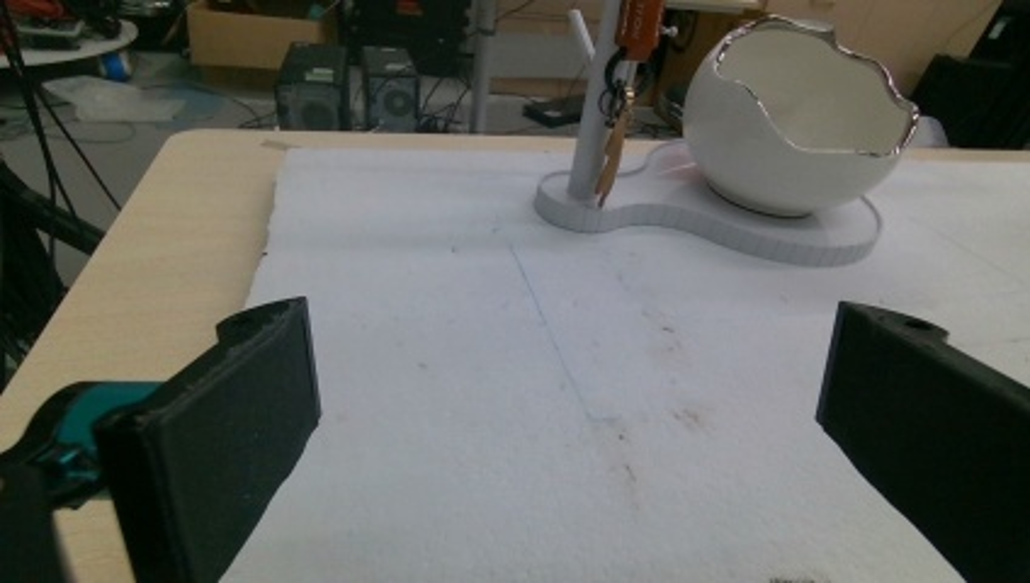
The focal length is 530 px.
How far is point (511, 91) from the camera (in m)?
2.477
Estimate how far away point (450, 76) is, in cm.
264.4
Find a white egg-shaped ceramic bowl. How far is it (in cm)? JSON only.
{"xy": [800, 115], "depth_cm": 38.1}
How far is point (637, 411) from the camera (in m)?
0.216
